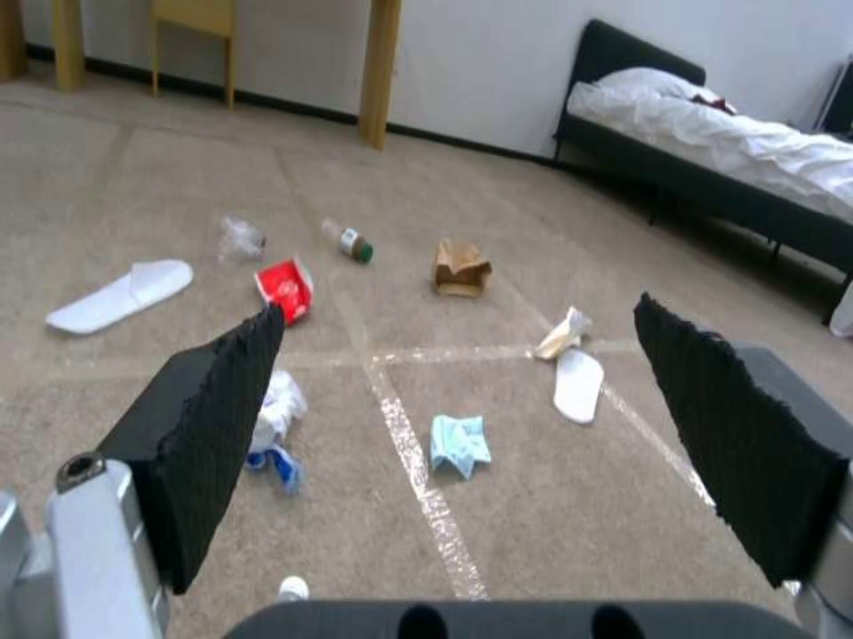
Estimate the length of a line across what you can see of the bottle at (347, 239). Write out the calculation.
Physical size ~ 17.9 cm
Edge pixels: (325, 220), (370, 259)
Size in the image = sqrt((370 - 325)**2 + (259 - 220)**2) = 60 px
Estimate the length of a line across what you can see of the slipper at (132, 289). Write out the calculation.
Physical size ~ 26.3 cm
Edge pixels: (56, 327), (185, 263)
Size in the image = sqrt((185 - 56)**2 + (327 - 263)**2) = 144 px
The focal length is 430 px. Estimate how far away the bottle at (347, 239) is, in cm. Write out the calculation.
Depth = focal length * physical size / size in the image = 430 * 17.9 / 60 = 128.3 cm
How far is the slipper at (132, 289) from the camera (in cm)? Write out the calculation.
Depth = focal length * physical size / size in the image = 430 * 26.3 / 144 = 78.5 cm
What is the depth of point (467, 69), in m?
2.863
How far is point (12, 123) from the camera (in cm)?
135.1
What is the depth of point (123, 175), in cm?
126.7
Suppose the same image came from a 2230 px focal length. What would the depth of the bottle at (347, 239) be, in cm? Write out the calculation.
Depth = focal length * physical size / size in the image = 2230 * 17.9 / 60 = 665.3 cm
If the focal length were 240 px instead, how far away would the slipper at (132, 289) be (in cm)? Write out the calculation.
Depth = focal length * physical size / size in the image = 240 * 26.3 / 144 = 43.8 cm
